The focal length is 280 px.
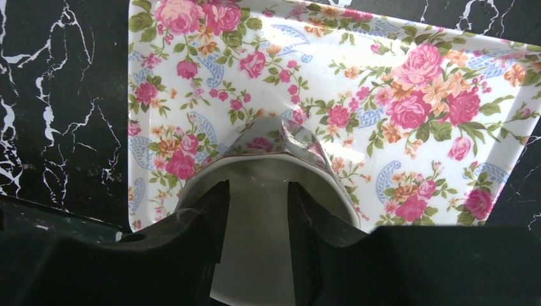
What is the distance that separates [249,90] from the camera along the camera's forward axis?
0.211m

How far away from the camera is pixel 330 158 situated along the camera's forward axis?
0.744ft

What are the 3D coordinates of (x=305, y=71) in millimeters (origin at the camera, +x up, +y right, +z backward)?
(62, 25, -205)

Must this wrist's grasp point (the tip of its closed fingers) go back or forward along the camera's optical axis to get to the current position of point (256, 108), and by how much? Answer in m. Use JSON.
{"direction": "forward", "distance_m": 0.066}

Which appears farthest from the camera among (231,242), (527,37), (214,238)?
(527,37)

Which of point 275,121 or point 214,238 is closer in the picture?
point 214,238

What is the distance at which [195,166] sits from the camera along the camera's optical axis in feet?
0.768

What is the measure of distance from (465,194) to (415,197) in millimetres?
43

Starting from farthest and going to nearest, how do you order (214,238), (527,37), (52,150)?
(52,150) → (527,37) → (214,238)

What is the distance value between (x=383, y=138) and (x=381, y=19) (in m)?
0.087

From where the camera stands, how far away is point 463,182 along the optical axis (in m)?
0.231

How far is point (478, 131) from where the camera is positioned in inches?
8.50

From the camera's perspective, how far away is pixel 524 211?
0.793ft

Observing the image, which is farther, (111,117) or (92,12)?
(111,117)

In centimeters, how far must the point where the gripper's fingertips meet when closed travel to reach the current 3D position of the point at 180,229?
7.0

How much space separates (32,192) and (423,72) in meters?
0.350

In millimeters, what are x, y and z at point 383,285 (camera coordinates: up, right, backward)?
(-17, 14, -35)

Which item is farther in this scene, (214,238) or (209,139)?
(209,139)

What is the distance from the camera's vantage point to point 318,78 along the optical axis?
20.7cm

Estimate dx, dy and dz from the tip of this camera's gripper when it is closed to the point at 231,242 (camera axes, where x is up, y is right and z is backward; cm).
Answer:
(-3.1, -1.5, -0.6)

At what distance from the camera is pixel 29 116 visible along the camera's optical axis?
0.228 m

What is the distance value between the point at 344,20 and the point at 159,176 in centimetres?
19.1

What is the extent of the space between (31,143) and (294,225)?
253 millimetres

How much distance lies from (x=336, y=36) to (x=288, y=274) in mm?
161

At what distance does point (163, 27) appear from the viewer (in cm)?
19.9

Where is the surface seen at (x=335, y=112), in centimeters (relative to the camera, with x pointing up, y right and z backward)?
(3.4, 5.0, -21.4)

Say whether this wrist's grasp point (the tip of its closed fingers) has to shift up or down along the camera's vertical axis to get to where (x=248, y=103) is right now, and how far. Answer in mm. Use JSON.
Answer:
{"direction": "up", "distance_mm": 58}
